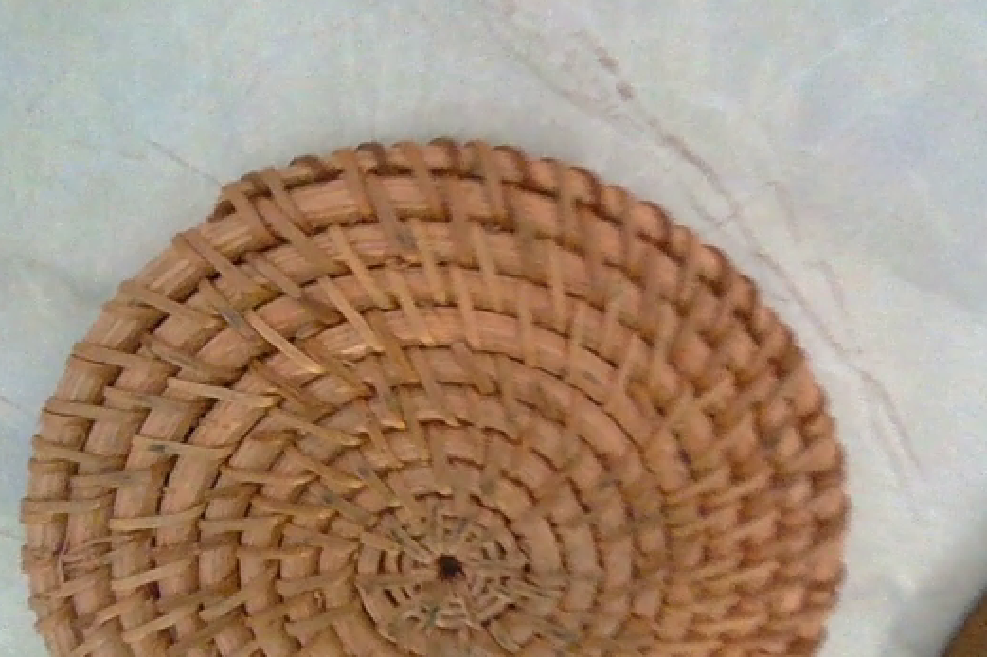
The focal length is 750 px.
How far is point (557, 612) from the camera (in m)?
0.105
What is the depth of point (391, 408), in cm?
9.3
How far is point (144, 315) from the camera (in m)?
0.087
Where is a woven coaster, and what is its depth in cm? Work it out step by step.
Location: (438, 510)
Endpoints: (66, 366), (823, 639)
Span in the image = √((823 − 66)² + (639 − 366)²) = 805 px
Real span ≈ 10.8 cm
Depth = focal length × real span / span in the image = 750 × 10.8 / 805 = 10.1 cm
